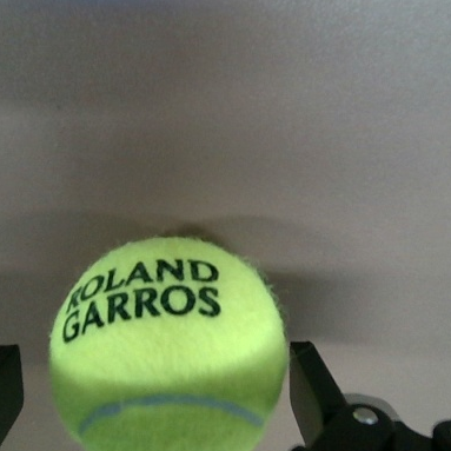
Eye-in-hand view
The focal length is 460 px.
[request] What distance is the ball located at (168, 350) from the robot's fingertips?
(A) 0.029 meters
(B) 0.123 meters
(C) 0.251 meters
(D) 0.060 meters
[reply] D
